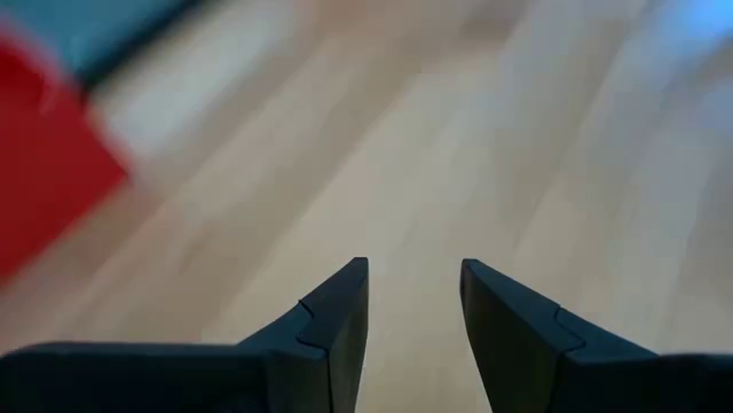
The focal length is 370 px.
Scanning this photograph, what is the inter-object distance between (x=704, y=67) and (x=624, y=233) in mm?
208

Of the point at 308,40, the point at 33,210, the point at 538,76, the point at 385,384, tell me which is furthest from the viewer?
the point at 308,40

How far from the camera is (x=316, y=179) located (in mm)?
292

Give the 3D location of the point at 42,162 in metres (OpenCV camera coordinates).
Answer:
(-0.207, -0.031, 0.232)

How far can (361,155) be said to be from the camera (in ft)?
0.989

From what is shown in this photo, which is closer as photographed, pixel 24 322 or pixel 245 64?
pixel 24 322

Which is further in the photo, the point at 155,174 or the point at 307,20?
the point at 307,20

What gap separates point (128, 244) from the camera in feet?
0.886

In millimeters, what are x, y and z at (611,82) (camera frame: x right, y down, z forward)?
(217, -116, 331)

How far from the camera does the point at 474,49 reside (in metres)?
0.358

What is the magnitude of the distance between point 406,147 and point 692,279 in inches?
8.47

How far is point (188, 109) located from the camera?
33.4 centimetres

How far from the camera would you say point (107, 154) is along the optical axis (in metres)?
0.269

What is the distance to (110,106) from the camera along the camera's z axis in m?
0.340

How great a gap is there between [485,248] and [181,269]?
213mm

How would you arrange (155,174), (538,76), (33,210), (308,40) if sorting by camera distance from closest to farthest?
(33,210) < (155,174) < (538,76) < (308,40)

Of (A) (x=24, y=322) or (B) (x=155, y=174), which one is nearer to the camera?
(A) (x=24, y=322)

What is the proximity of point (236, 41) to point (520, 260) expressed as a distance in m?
0.340

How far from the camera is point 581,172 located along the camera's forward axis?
0.934 ft

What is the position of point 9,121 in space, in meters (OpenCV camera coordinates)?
(-0.200, -0.050, 0.204)

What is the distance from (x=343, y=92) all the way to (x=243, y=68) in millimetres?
105

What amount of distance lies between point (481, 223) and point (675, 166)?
0.162 meters

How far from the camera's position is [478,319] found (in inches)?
3.44
